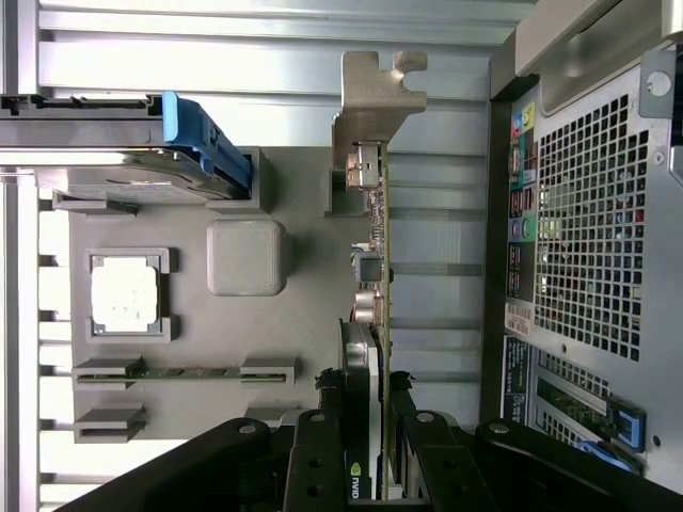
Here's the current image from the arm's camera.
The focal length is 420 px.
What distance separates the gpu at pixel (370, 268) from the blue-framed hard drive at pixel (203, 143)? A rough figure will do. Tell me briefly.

approx 76mm

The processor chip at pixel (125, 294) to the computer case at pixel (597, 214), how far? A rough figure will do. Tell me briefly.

Best guess: 280mm.

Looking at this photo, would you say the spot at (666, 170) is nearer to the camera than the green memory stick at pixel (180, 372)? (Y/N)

Y.

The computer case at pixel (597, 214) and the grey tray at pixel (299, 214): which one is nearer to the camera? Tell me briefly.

I'd say the computer case.

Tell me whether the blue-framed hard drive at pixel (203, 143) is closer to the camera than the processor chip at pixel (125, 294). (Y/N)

Y.

